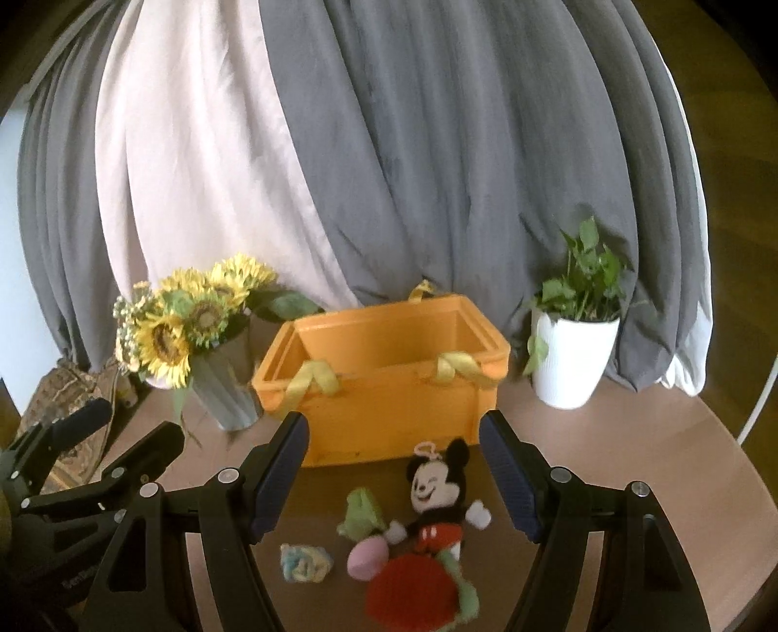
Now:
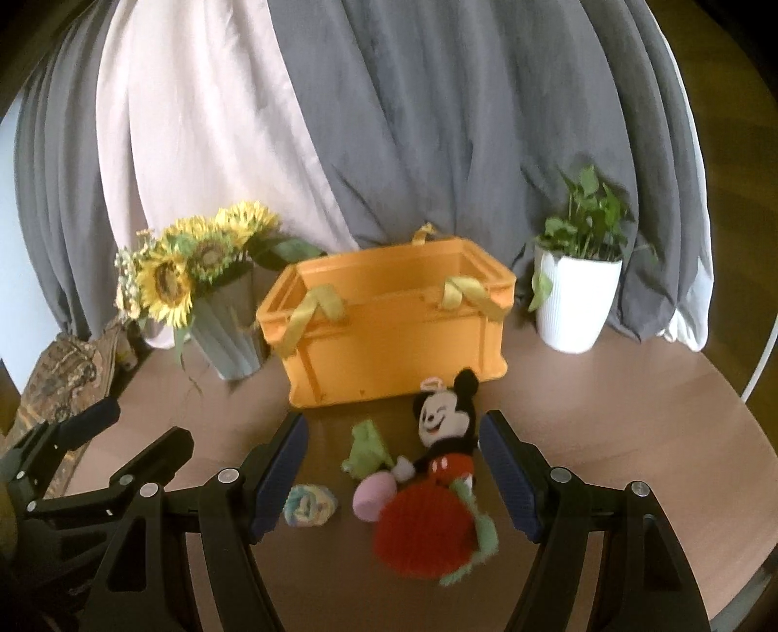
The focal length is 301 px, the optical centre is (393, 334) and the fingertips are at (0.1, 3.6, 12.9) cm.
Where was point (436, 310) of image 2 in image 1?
[430, 383]
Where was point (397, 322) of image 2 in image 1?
[391, 394]
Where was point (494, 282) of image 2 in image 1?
[488, 353]
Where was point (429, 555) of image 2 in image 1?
[417, 612]
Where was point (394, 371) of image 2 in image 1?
[388, 436]
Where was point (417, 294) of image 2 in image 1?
[411, 369]
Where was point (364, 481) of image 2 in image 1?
[358, 544]
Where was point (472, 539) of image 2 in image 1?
[456, 604]
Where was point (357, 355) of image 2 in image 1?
[352, 422]
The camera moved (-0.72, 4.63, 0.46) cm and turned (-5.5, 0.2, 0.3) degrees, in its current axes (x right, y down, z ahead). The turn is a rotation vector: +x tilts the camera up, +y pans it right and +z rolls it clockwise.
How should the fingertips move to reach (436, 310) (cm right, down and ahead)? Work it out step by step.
Match in image 1: (430, 383)
Lens distortion: small
With the camera's turn undone = (430, 383) rotated by (5.5, -0.2, -0.3) degrees = (429, 354)
Shift in y = 354 - 310 = 44 px
Pixels from centre = 354 - 334 = 20 px
Depth = (focal length × move down - pixels from centre × move ahead) / shift = (301 × 4.63 - 20 × 0.46) / 44 = (1393.63 - 9.2) / 44 = 1384.43 / 44 = 31.5 cm
Right of the camera = (x - centre x) × depth / focal length = (436 - 393) × 31.5 / 301 = 4.5 cm
Down from the camera = (y - centre y) × depth / focal length = (310 - 334) × 31.5 / 301 = -2.5 cm
Offset = (right, down, depth) - fingertips = (4.5, -2.5, 31.5) - (0.1, 3.6, 12.9) = (4.4, -6.1, 18.6) cm
Would the fingertips close on that exact spot? no
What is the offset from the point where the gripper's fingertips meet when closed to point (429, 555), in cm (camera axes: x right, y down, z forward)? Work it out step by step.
Match in image 1: (417, 612)
Lens distortion: large, but it mostly cancels out here
With the camera's turn undone = (417, 612) rotated by (5.5, -0.2, -0.3) degrees = (415, 563)
Shift in x = 415 - 429 = -14 px
Pixels from centre = 415 - 393 = 22 px
Depth = (focal length × move right - pixels from centre × move ahead) / shift = (301 × (-0.72) - 22 × 0.46) / (-14) = (-216.72 - 10.12) / (-14) = -226.84 / (-14) = 16.2 cm
Right of the camera ≈ 2.4 cm
Down from the camera ≈ 15.1 cm
Offset = (right, down, depth) - fingertips = (2.4, 15.1, 16.2) - (0.1, 3.6, 12.9) = (2.3, 11.5, 3.3) cm
Would the fingertips close on that exact spot? no
